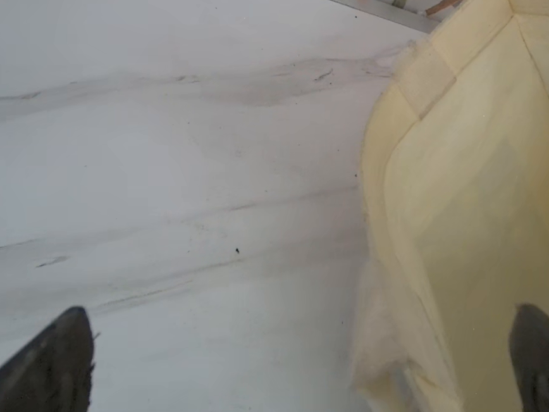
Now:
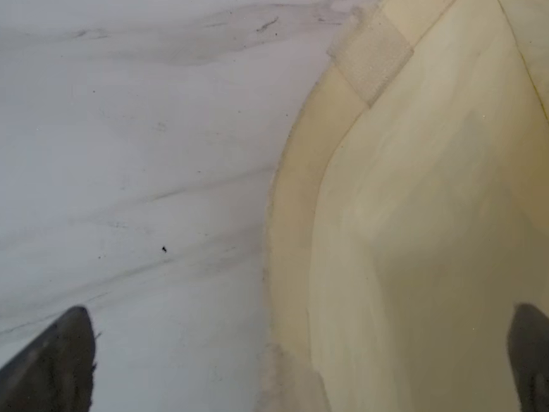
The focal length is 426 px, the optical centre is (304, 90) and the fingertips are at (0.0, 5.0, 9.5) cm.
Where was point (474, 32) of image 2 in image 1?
[507, 71]
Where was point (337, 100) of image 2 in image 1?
[396, 110]
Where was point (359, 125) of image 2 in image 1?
[412, 133]
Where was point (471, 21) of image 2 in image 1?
[504, 61]
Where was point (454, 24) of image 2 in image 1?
[489, 61]
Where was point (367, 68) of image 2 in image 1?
[419, 87]
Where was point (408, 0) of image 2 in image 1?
[452, 38]
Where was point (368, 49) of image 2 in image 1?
[420, 73]
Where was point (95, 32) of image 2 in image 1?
[191, 78]
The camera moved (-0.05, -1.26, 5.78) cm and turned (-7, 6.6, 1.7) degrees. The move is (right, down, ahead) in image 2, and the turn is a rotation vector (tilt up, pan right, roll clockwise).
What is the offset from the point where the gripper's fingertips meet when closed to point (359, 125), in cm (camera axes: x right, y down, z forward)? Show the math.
Match in image 1: (412, 133)
Lens distortion: small, but non-square pixels can throw off triangulation
Estimated depth: about 19.4 cm
Right of the camera = (x - centre x) * depth / focal length = (359 - 304) * 19.4 / 426 = 2.5 cm
Down from the camera = (y - centre y) * depth / focal length = (125 - 90) * 19.4 / 426 = 1.6 cm
From the fingertips = (right, down, depth) - fingertips = (2.5, 1.6, 19.4) - (0.0, 5.0, 9.5) = (2.5, -3.4, 9.9) cm
If I closed now, would that point be between the fingertips? no
